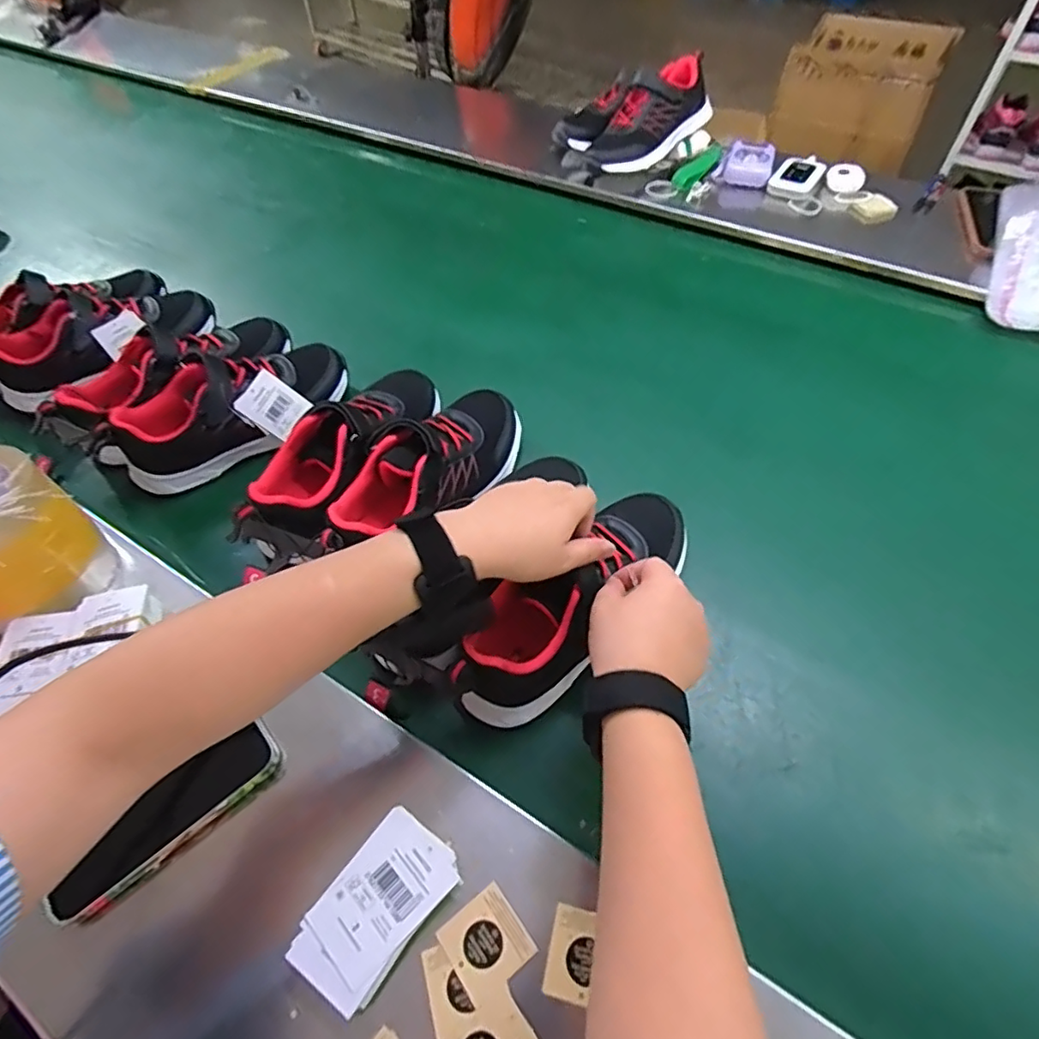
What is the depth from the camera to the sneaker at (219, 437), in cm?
60.6
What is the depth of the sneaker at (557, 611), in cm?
45.9
